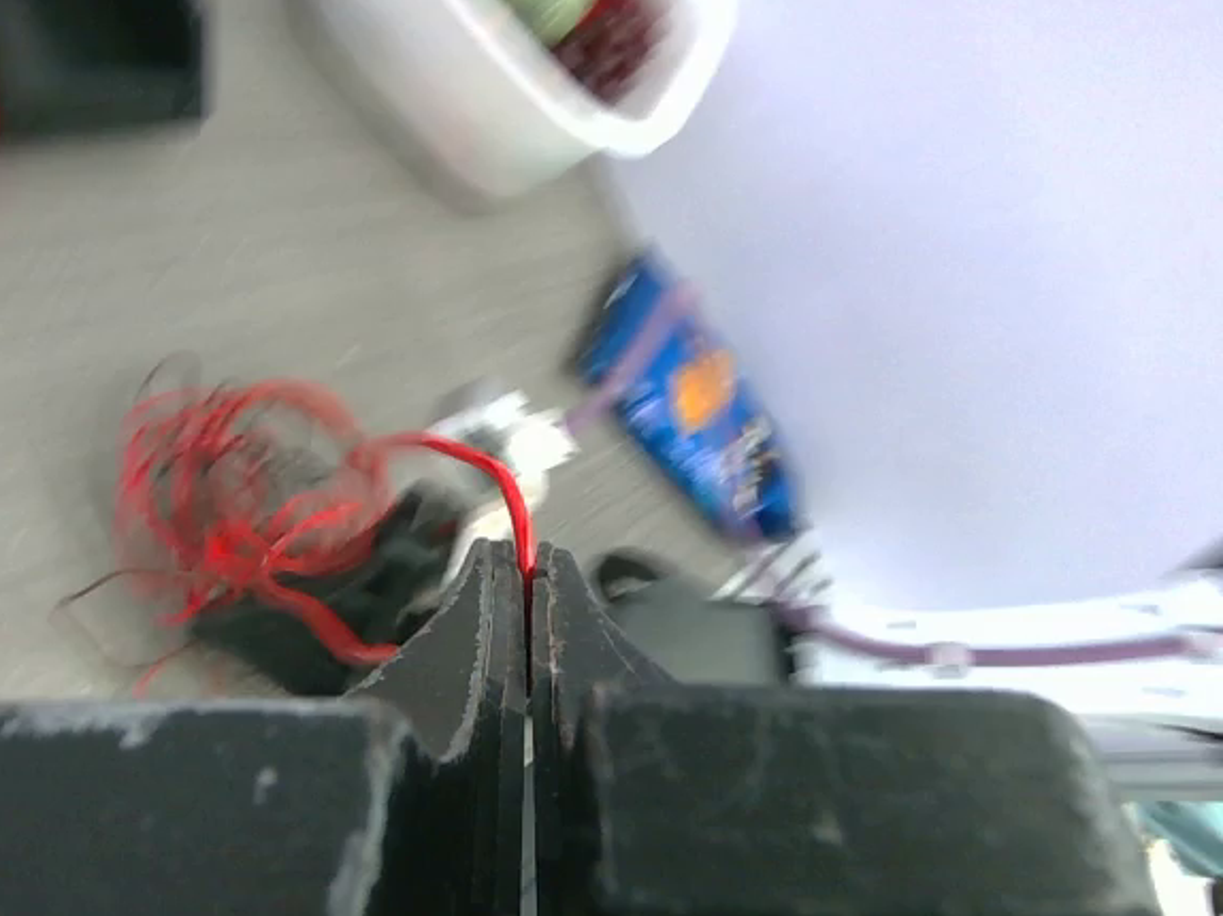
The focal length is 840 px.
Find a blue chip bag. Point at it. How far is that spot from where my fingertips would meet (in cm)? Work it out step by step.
Where the fingertips would meet: pixel (524, 559), depth ≈ 14.9 cm
Blue chip bag: pixel (680, 397), depth ≈ 71.8 cm
Forward = object depth − fingertip depth = 71.8 − 14.9 = 56.9 cm
Right of the fingertips ≈ 12.1 cm
Down from the fingertips ≈ -6.9 cm
Straight-line distance = √(forward² + right² + down²) = √(56.9² + 12.1² + (-6.9)²) = 58.6 cm
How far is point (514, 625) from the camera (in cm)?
10.1
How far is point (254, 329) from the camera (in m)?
0.497
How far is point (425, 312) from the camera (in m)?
0.596
